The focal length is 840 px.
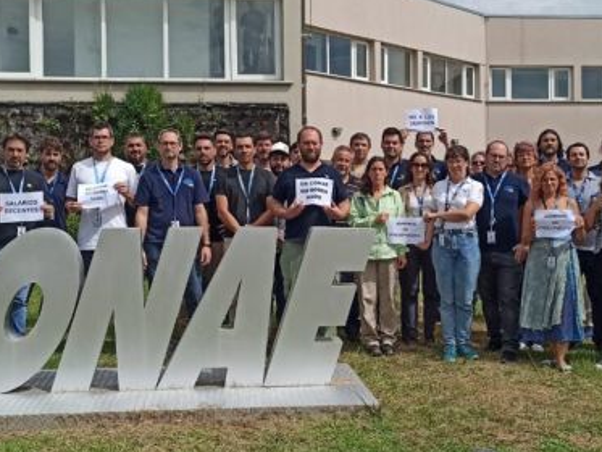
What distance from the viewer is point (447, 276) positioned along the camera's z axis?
6.93 m

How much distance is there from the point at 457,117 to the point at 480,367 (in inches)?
707

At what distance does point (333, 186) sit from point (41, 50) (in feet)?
30.6

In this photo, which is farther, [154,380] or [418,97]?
[418,97]

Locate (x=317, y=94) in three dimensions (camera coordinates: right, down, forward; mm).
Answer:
(367, -2948, 18818)

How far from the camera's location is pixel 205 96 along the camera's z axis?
14.8m

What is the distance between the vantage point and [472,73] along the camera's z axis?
25123mm

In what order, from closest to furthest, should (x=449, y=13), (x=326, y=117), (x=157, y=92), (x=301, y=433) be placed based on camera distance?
(x=301, y=433) → (x=157, y=92) → (x=326, y=117) → (x=449, y=13)

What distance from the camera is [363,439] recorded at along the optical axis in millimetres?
4915

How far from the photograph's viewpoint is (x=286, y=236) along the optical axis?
716 centimetres

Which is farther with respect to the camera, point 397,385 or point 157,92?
point 157,92

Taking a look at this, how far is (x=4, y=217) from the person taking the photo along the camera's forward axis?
656 centimetres

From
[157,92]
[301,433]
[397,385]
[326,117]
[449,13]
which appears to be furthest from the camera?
[449,13]

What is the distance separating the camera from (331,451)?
186 inches

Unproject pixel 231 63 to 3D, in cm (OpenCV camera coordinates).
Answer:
(-122, -286, 1486)

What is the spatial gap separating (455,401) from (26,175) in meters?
3.81

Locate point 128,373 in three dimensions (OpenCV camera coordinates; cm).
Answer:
(-116, 99, 574)

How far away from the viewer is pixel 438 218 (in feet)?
22.5

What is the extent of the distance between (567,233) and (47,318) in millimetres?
3892

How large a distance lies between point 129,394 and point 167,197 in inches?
69.4

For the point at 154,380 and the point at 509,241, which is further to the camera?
the point at 509,241

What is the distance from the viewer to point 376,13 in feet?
69.0

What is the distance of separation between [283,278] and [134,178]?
1.56 metres
